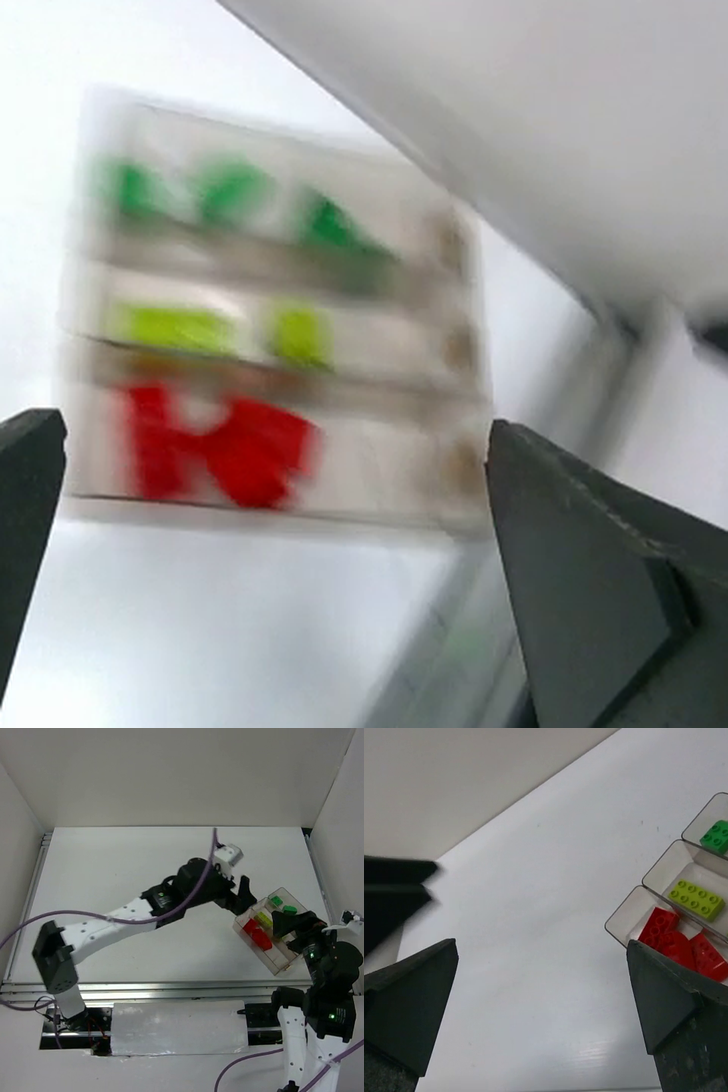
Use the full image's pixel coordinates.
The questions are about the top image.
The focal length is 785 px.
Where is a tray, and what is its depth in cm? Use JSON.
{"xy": [412, 485], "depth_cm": 48.3}
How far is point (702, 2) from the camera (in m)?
0.450
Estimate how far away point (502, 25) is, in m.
0.531
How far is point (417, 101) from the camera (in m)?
0.615
